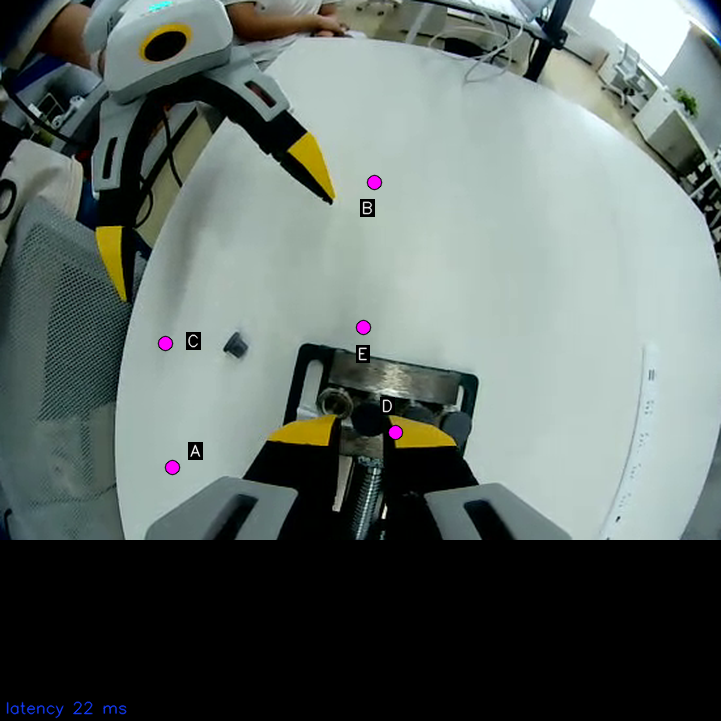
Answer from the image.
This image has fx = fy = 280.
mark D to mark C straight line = 8.6 inches
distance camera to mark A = 6.2 inches
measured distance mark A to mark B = 13.1 inches
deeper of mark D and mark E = mark E
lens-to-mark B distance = 10.0 inches
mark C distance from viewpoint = 7.8 inches
